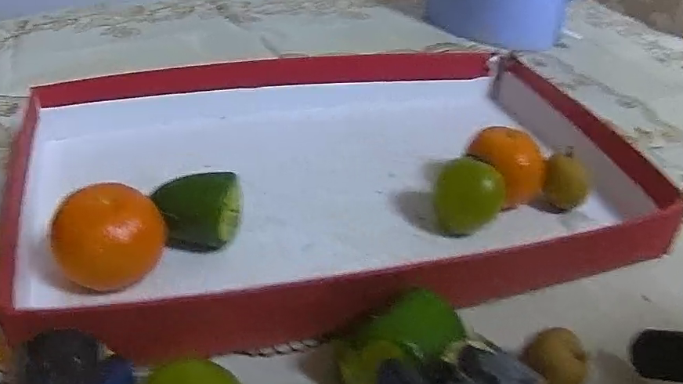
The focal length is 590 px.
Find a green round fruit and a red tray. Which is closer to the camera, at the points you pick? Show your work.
Green round fruit: at (467, 188), depth: about 24.2 cm
Red tray: at (353, 121), depth: about 34.0 cm
Compare the depths: 24.2 < 34.0
Closer: green round fruit
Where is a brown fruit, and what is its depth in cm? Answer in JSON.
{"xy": [558, 354], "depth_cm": 17.1}
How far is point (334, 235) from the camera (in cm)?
25.2
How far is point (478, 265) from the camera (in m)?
0.197
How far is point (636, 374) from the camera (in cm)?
18.7
